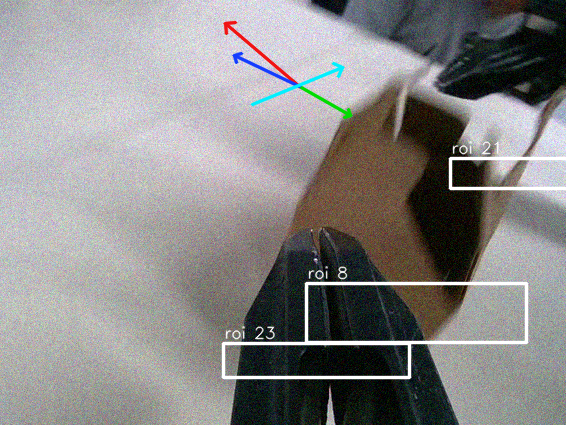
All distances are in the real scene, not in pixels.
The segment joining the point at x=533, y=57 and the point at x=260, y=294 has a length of nine inches.
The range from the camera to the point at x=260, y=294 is three inches.
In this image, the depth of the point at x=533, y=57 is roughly eight inches.
